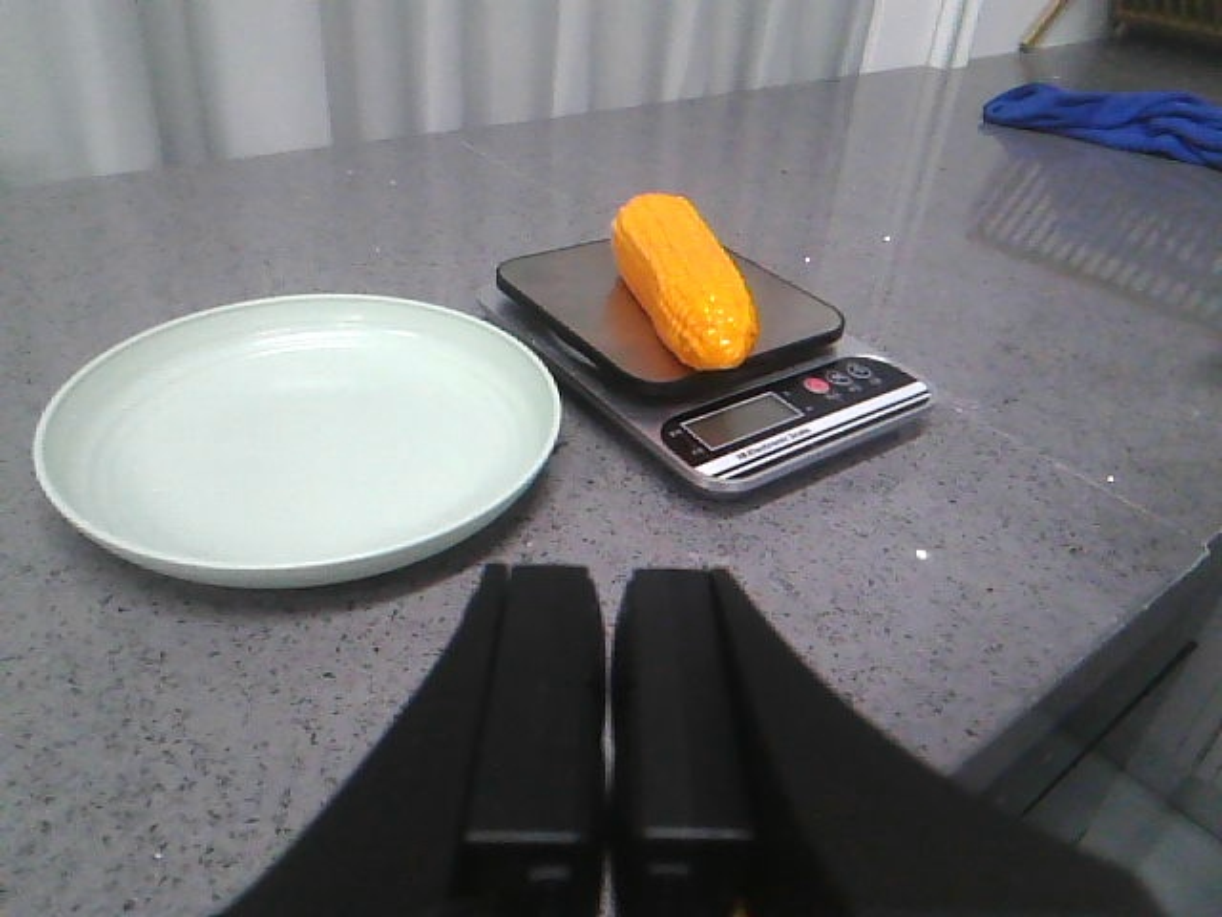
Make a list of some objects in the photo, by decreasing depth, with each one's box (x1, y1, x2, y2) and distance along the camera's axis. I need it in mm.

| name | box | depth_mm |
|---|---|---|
| blue cloth | [983, 82, 1222, 170] | 906 |
| digital kitchen scale | [479, 241, 932, 497] | 429 |
| yellow corn cob | [611, 193, 758, 369] | 409 |
| white plate | [34, 294, 559, 586] | 396 |

